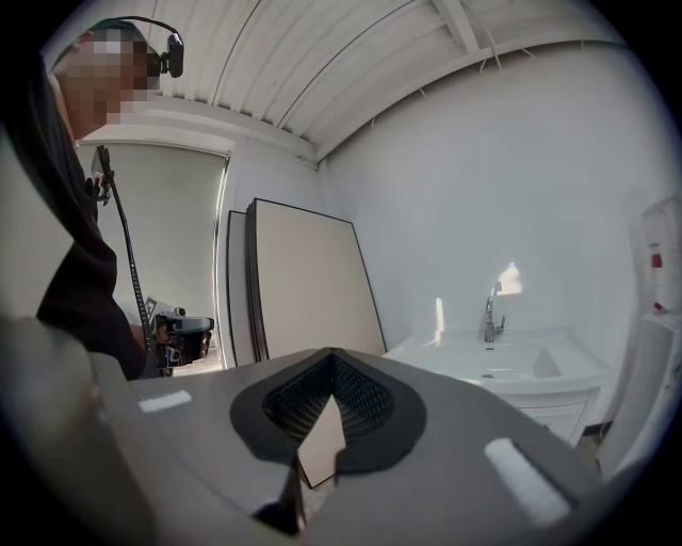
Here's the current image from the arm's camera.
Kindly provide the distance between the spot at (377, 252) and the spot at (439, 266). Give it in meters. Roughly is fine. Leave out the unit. 0.51
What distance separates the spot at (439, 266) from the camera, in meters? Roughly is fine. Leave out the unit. 0.98
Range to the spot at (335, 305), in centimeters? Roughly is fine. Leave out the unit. 106
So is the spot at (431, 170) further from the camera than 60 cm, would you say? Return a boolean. True
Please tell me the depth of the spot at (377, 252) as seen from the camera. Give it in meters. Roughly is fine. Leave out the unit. 1.33
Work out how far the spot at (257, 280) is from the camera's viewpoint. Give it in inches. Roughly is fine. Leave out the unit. 32
